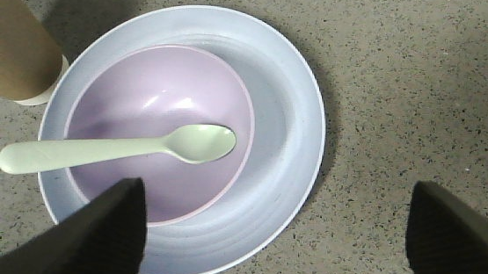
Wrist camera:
- If the end effector travels 50 centimetres straight along where it's pointed, does it stop short of the cup? Answer yes or no.
= no
- sideways move needed to align with the plate in centimeters? A rough figure will do. Positive means left.
= +6
- Which way must you shift to be aligned with the bowl located at (163, 88): left or right?
= left
- Check whether the end effector's approach axis comes within 5 centimetres of the pale mint-green spoon. Answer yes or no.
= no
- Camera view: the cup left or right of the gripper?
= left
- What distance along the pointing axis separates the jaws from the plate in centimeters? A rough figure will do.
= 15
- How far is the plate displaced vertically from the end effector's aim, in the end effector frame in centimeters? A rough figure will do. Count up as positive.
= -14
